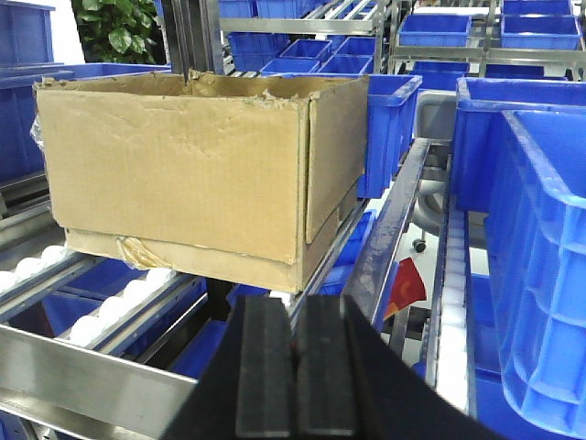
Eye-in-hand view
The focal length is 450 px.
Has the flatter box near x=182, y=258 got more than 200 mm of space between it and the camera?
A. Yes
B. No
A.
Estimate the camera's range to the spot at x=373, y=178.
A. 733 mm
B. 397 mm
A.
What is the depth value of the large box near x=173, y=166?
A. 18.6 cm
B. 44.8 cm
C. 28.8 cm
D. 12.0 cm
B.
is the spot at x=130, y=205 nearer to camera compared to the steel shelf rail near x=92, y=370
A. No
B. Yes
A.
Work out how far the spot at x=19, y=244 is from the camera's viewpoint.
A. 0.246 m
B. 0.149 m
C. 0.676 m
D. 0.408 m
C.
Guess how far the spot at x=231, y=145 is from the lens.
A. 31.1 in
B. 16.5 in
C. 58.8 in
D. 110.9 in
B.
